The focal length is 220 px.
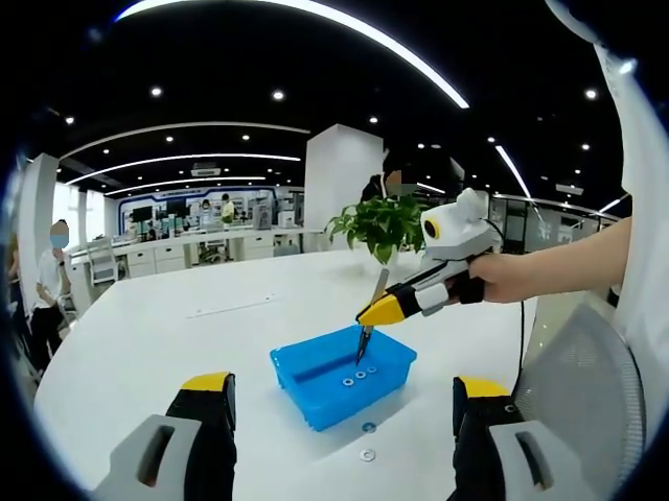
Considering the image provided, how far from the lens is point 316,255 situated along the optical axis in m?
1.218

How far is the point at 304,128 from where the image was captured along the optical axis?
306.5cm

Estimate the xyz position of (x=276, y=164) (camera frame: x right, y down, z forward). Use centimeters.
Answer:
(-166.2, -250.5, 457.5)

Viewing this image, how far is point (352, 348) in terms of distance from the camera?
34.7 centimetres

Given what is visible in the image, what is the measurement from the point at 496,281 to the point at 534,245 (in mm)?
5874

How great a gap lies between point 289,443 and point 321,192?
3190mm

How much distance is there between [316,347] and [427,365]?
0.183 meters

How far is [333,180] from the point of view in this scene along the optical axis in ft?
9.155

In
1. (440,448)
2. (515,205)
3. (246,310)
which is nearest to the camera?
(440,448)

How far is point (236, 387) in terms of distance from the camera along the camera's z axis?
0.826ft

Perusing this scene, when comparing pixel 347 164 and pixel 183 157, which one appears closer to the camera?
pixel 347 164

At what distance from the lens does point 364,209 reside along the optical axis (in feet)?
2.553

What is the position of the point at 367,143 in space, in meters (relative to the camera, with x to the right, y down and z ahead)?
(0.305, -1.906, 2.901)

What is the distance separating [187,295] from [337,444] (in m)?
0.618

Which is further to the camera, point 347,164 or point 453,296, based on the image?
point 347,164

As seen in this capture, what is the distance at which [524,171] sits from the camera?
10.124 ft

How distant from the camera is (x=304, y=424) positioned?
21.0 cm

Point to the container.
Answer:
(304, 391)

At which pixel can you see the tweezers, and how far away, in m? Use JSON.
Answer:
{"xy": [366, 338], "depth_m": 0.241}
